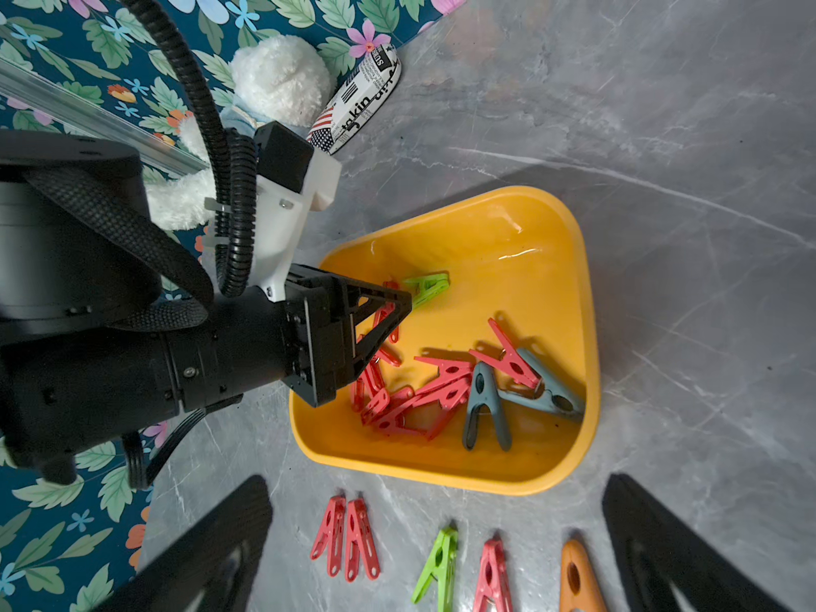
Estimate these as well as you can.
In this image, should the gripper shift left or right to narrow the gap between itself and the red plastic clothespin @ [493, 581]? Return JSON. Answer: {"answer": "right"}
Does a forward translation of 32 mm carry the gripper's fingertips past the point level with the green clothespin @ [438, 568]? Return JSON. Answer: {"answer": false}
